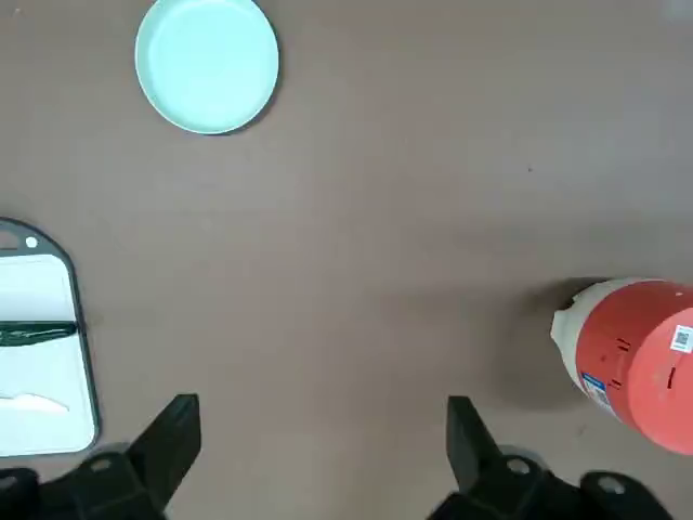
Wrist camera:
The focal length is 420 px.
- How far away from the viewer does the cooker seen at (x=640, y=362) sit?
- around 0.427 m
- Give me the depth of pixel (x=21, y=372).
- around 0.622 m
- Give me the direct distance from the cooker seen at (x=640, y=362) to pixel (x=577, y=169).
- around 0.273 m
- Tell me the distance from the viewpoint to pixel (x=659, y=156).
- around 0.567 m
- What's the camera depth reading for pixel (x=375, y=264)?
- around 0.594 m
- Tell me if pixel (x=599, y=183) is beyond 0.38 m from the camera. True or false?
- true
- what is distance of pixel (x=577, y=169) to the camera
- around 0.571 m
